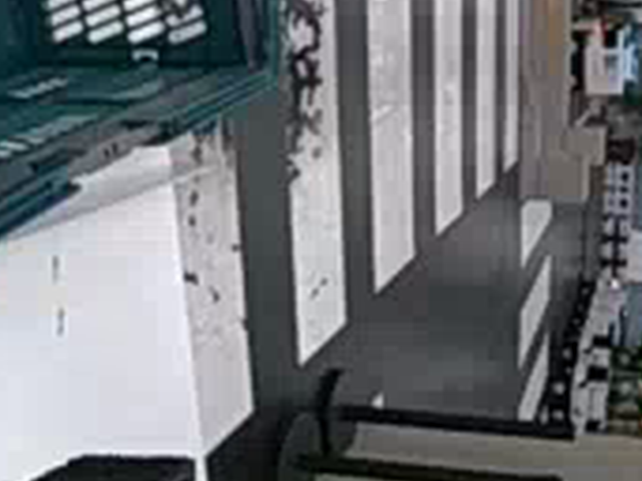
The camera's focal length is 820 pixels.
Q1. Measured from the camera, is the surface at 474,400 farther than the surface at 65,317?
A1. yep

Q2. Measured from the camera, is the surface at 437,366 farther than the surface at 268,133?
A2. yep

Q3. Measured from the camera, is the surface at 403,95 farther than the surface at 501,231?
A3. nope

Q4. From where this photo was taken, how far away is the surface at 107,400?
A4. around 0.63 metres

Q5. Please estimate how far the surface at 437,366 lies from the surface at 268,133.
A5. around 2.30 metres

